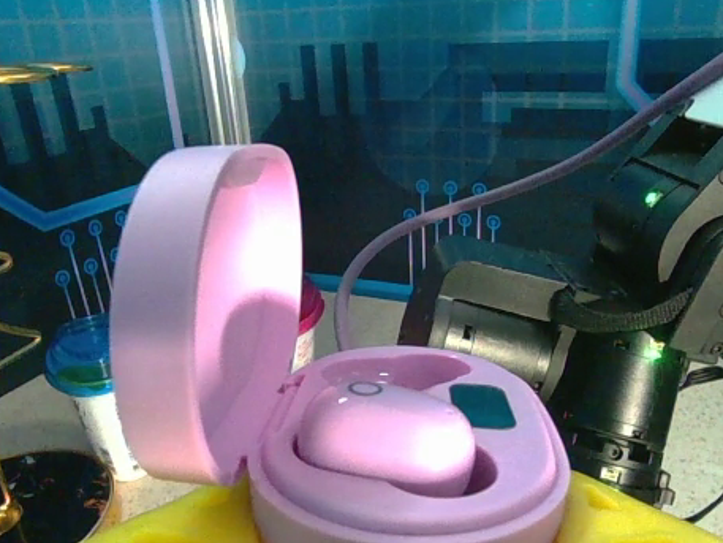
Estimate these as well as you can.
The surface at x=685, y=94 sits 25.5 centimeters from the camera.
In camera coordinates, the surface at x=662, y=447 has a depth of 25.4 centimeters.
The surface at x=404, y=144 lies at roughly 76.3 centimeters from the camera.
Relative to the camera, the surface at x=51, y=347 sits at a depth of 46.3 centimeters.
